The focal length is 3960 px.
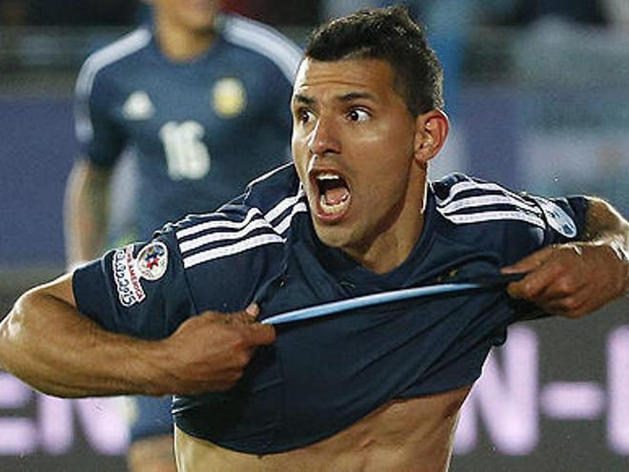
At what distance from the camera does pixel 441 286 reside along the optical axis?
830cm

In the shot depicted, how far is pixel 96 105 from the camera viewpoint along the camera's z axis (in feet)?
43.8

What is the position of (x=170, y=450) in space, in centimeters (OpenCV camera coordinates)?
(-44, 66, 1211)

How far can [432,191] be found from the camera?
341 inches

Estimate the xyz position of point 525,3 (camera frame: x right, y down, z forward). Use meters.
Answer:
(0.91, -1.00, 17.01)

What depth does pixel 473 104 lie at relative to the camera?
15.5 metres

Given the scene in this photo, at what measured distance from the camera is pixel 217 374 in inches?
292

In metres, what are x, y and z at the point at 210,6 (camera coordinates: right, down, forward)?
(-0.34, -0.76, 13.05)

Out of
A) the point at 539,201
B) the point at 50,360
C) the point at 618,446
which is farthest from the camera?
the point at 618,446

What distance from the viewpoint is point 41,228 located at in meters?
15.5

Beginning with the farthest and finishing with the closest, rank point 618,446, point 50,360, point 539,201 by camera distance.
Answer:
point 618,446, point 539,201, point 50,360

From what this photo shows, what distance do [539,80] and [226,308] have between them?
7861mm

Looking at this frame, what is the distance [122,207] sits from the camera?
14923 millimetres

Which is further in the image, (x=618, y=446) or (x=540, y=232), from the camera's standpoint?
(x=618, y=446)

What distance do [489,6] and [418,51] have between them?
28.6 feet

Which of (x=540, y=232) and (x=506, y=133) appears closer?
(x=540, y=232)

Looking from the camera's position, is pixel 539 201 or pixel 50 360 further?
pixel 539 201

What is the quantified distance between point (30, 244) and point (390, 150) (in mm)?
7472

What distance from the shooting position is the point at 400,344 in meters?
8.24

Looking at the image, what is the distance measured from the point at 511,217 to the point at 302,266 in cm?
66

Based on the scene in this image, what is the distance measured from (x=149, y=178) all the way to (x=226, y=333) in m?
5.41

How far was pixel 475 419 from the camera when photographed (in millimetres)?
15398

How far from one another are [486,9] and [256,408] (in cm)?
896
